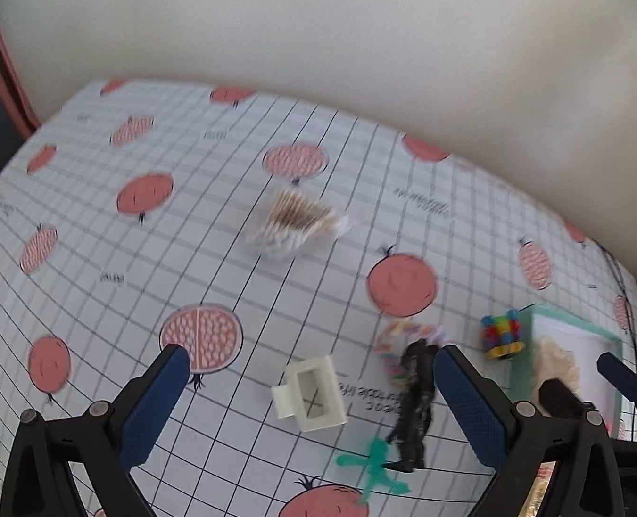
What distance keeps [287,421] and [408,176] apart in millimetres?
284

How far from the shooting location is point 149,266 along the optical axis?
23.8cm

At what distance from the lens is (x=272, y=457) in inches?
7.04

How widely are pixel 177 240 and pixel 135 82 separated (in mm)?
402

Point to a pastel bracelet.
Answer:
(394, 339)

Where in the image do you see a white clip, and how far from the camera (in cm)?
[311, 396], 20.5 cm

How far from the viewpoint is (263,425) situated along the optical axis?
190 mm

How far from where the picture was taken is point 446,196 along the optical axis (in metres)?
0.315

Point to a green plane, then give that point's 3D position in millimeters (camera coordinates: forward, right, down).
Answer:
(375, 464), at (180, 45, 158)

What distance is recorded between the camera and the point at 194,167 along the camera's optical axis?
29.7 cm

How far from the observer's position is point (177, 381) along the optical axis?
87 millimetres

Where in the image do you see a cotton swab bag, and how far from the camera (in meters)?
(295, 226), 0.233 meters

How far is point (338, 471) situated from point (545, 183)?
0.501 metres

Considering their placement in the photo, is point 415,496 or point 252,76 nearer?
point 415,496

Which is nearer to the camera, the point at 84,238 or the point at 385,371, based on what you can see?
the point at 385,371

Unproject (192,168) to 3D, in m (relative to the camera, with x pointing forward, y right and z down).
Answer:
(0.296, -0.142, -0.104)

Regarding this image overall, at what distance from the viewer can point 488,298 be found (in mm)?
260

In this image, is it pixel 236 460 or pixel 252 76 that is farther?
pixel 252 76

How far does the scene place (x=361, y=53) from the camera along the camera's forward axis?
1.087ft

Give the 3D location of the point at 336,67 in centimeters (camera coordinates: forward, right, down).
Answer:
(36.2, 2.8, -28.2)

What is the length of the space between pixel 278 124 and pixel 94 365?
13.43 inches
